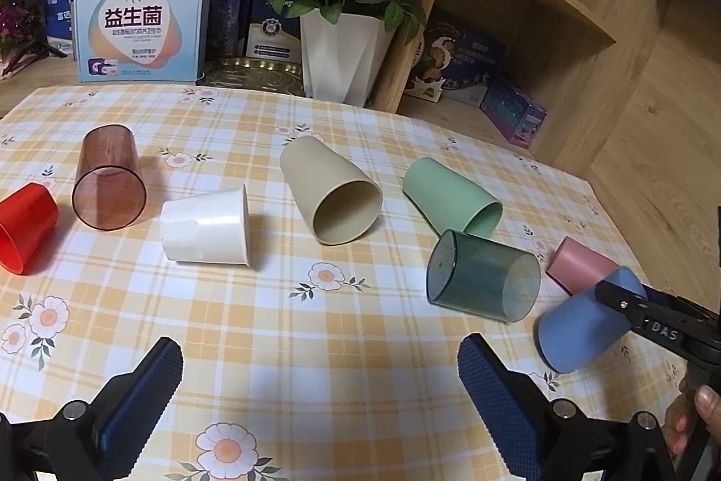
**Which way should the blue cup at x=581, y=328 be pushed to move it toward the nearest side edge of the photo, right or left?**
right

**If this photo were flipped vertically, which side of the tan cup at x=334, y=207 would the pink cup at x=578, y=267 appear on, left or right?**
right

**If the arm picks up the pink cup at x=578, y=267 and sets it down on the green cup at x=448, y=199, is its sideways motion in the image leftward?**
yes

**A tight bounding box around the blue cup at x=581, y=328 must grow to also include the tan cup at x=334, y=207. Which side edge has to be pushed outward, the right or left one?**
left

